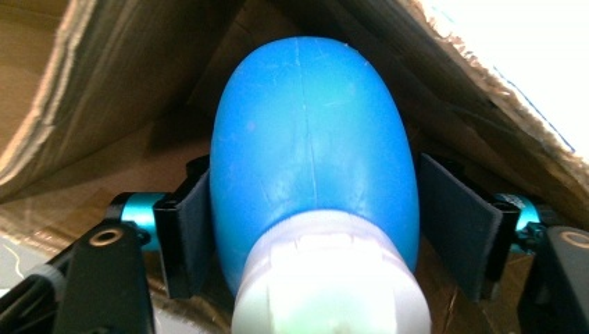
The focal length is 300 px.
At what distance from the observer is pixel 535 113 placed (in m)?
0.065

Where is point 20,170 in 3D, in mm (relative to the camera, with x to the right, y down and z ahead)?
(-64, 1, 69)

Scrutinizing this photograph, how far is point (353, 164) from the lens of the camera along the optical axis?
70 millimetres

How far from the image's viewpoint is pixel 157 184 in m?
0.119

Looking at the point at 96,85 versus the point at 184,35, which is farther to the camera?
the point at 184,35

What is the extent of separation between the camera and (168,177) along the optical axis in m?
0.129

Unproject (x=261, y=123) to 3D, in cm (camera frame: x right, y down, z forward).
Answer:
(-0.8, -1.1, 7.4)

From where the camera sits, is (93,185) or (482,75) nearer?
(482,75)

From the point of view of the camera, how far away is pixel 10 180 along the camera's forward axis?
6.9cm

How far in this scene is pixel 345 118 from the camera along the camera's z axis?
73mm

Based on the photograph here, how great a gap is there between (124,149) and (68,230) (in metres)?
0.052

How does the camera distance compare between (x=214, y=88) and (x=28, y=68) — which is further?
(x=214, y=88)

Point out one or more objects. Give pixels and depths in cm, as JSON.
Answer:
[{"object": "blue bottle", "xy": [313, 146], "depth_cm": 7.0}]

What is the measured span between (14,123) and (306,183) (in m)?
0.100

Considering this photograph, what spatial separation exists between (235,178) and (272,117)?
1.7 cm

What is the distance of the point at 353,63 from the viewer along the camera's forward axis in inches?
3.23

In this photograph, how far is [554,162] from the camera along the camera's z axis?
0.073 meters

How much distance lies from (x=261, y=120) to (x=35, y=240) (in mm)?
60
